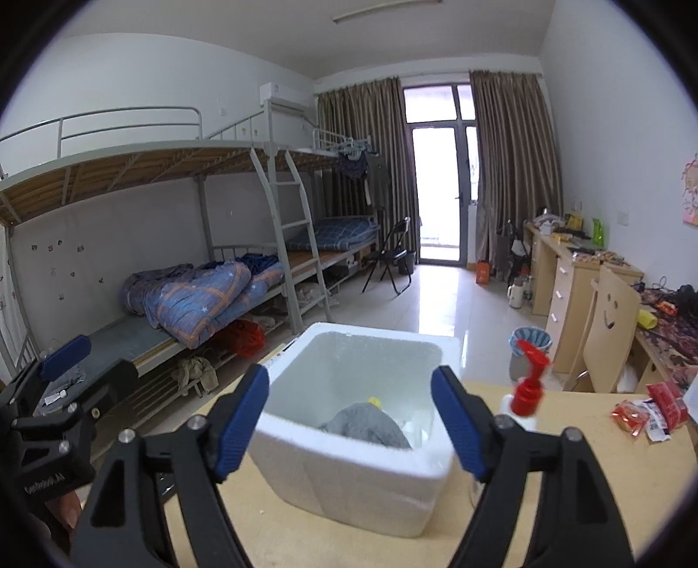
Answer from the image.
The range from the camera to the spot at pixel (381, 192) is 323.3 centimeters.
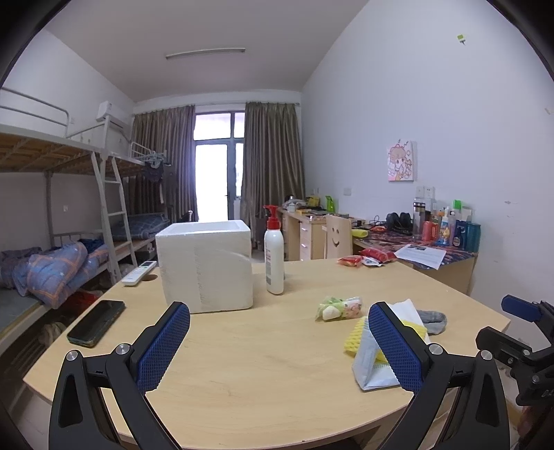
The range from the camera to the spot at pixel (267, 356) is 27.5 centimeters.
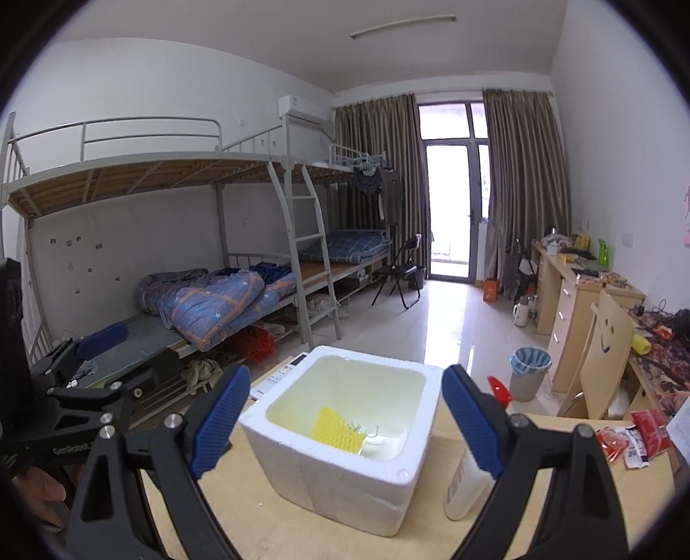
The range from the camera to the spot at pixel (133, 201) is 155.7 centimeters.
